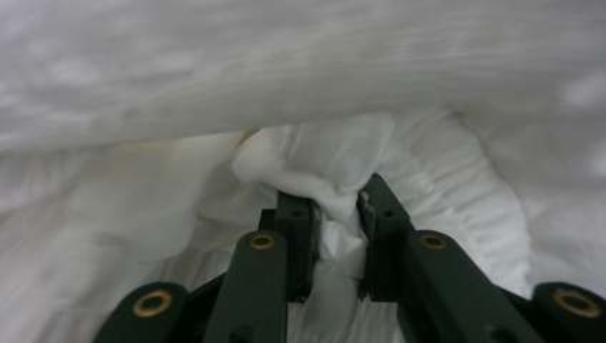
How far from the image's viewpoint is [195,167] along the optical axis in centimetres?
11.4

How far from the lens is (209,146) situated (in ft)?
0.378

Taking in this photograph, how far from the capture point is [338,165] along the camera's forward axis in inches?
3.68
